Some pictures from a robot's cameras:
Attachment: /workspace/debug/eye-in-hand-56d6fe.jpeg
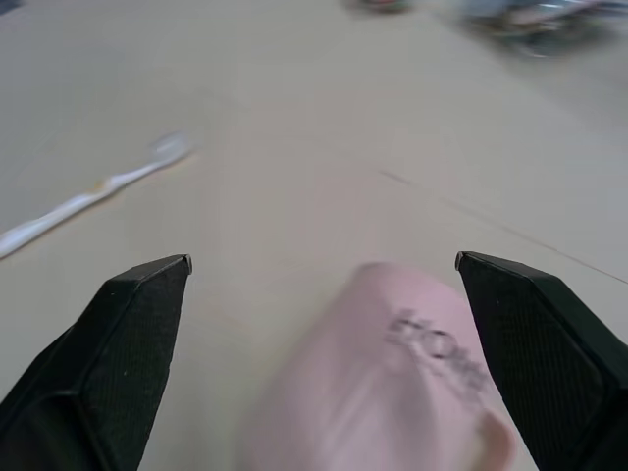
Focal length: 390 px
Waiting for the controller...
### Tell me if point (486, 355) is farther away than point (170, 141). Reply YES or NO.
NO

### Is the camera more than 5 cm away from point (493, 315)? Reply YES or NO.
YES

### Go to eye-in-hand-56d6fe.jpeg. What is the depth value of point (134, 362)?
roughly 6.9 cm

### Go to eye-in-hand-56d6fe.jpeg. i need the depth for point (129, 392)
roughly 6.6 cm

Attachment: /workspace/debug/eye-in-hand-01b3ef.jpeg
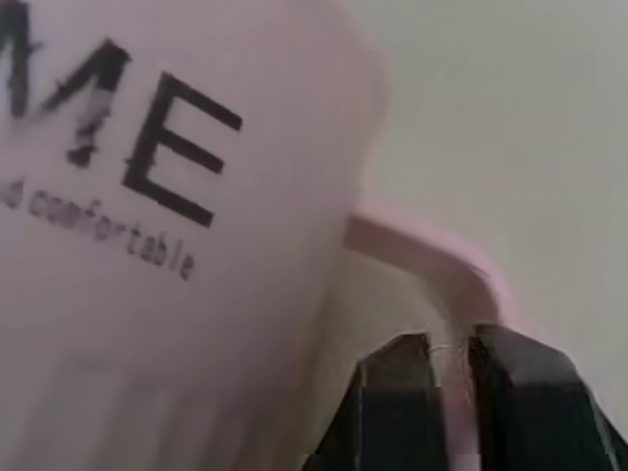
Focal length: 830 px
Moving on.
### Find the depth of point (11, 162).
roughly 7.1 cm

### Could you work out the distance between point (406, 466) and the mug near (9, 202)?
roughly 3.8 cm

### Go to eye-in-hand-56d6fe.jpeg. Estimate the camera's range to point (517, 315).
roughly 7.6 cm

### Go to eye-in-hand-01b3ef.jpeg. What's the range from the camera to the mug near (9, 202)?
roughly 7.1 cm

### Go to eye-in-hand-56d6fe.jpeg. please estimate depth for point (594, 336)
roughly 6.1 cm

